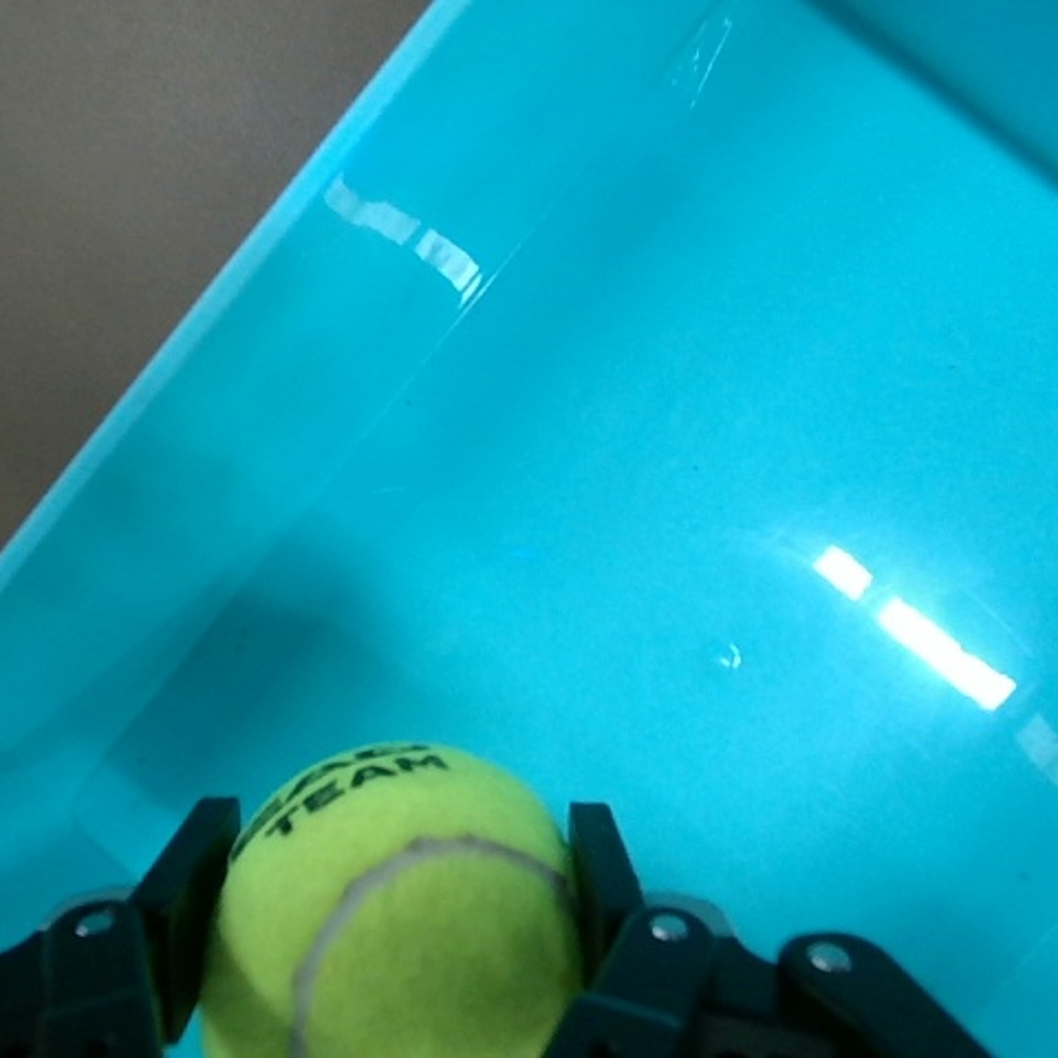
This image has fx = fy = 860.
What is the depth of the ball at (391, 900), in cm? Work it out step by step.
Actual size ~ 5.6 cm
Opposite edges: (217, 900), (576, 900)
Size in pixels = 576 - 217 = 359 px
Depth = focal length * actual size / size in pixels = 860 * 5.6 / 359 = 13.4 cm
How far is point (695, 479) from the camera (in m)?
0.230
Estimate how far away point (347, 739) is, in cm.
23.7
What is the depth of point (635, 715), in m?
0.232
